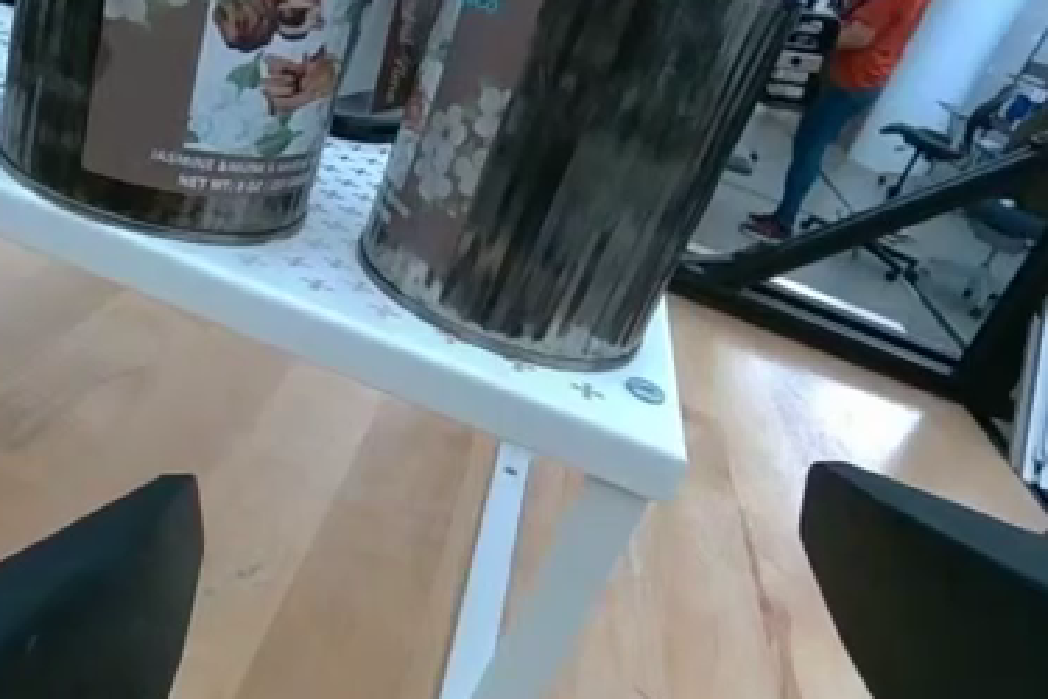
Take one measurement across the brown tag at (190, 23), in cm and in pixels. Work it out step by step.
Physical size ≈ 5.0 cm
Edges: (108, 0), (339, 66)
Size in the image = √((339 - 108)² + (66 - 0)²) = 240 px
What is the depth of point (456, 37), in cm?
18.9
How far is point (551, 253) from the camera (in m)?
0.191
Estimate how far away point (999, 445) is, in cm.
67.6
